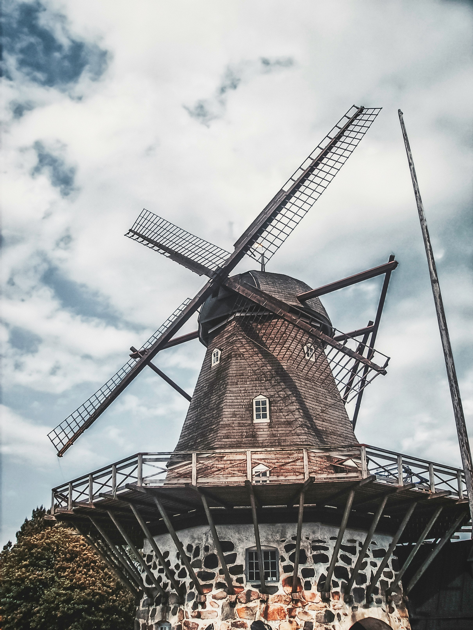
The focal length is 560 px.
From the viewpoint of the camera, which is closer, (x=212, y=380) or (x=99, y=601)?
(x=212, y=380)

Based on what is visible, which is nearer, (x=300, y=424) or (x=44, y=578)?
(x=300, y=424)

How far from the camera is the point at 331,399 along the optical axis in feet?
49.1

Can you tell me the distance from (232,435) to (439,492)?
4.60 m

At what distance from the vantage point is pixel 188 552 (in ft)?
40.5

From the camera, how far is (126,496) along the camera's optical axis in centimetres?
1161

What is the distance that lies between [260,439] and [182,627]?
417cm

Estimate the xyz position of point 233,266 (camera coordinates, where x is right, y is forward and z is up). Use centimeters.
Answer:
(-10, 1625, 139)

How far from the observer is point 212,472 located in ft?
40.5

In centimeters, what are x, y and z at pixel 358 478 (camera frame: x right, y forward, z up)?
(230, 1065, -308)

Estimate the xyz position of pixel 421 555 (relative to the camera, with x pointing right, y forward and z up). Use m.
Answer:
(4.59, 14.05, -5.99)

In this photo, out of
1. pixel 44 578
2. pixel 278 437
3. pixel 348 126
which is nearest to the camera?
pixel 278 437

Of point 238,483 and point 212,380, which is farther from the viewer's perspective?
point 212,380

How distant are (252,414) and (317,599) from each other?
4156 mm

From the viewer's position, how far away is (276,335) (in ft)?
49.1

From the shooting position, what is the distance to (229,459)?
11977mm

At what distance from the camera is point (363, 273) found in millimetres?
14391

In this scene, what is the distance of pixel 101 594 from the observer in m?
21.0

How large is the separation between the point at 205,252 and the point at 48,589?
535 inches

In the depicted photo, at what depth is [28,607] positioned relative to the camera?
19703mm

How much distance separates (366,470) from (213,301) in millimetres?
7348

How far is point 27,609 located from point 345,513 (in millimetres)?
14460

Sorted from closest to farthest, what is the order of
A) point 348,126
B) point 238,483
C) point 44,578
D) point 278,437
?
point 238,483, point 278,437, point 348,126, point 44,578
